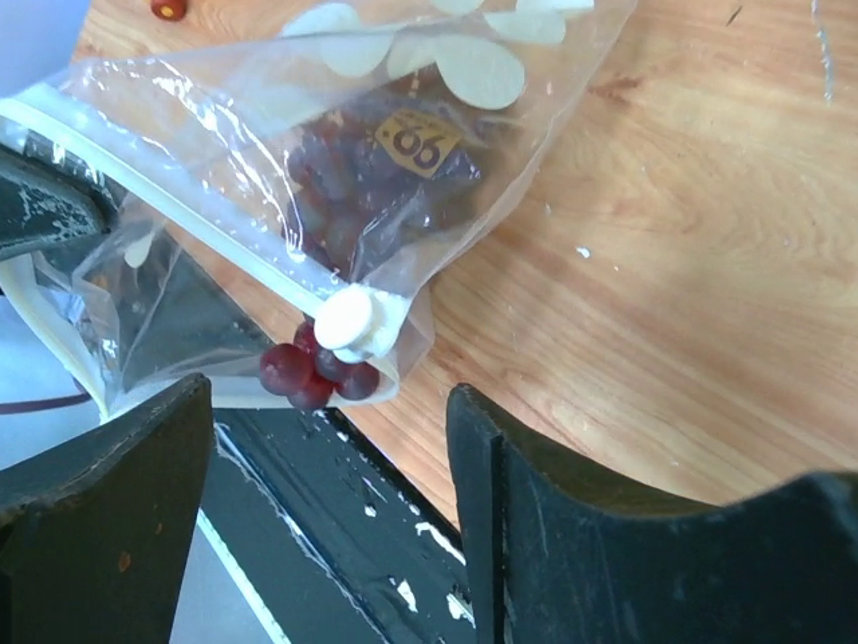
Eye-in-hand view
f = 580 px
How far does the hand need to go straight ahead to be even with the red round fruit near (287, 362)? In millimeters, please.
Approx. 9 mm.
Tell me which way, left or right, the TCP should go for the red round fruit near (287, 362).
Left.
